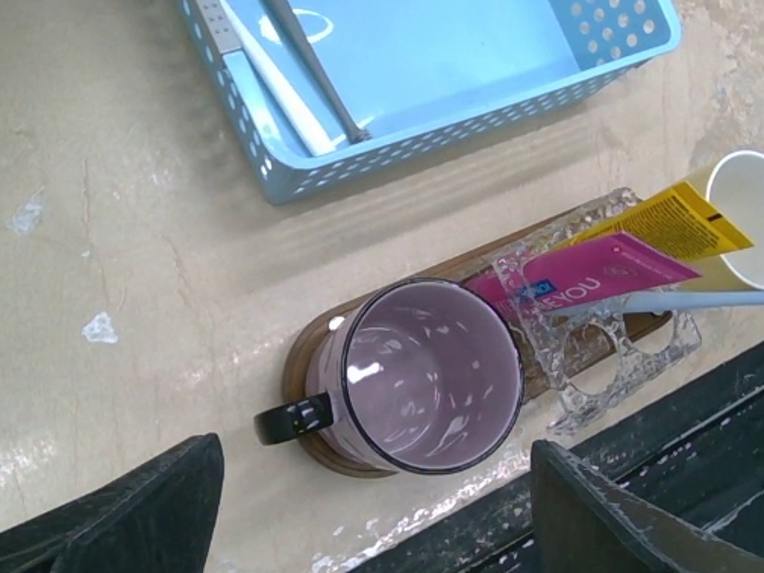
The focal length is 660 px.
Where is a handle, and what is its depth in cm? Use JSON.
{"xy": [302, 416], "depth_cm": 28.0}
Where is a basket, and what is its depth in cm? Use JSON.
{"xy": [517, 43], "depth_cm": 47.5}
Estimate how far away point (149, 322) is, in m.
0.359
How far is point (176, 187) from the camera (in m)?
0.374
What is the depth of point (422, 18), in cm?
44.7
